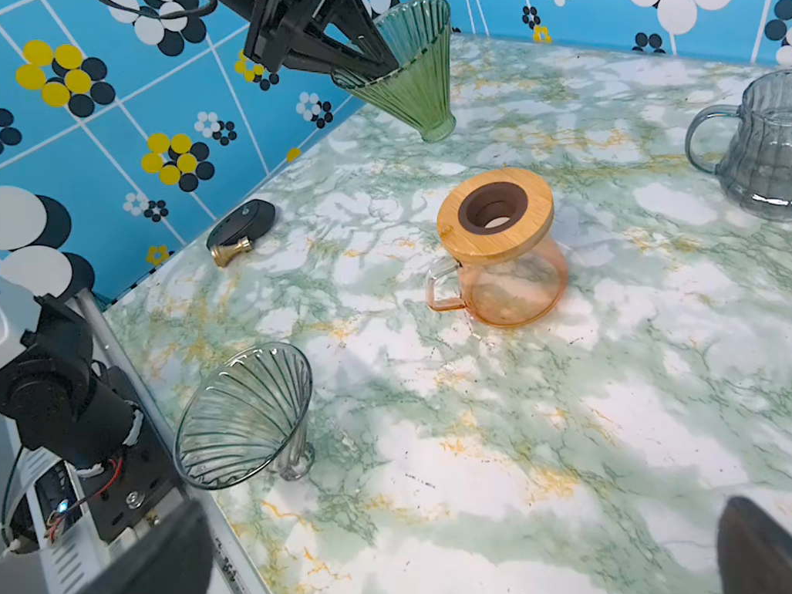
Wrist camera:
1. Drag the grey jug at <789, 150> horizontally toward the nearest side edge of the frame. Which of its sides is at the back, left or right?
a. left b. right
a.
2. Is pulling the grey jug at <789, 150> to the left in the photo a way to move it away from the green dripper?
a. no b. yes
a.
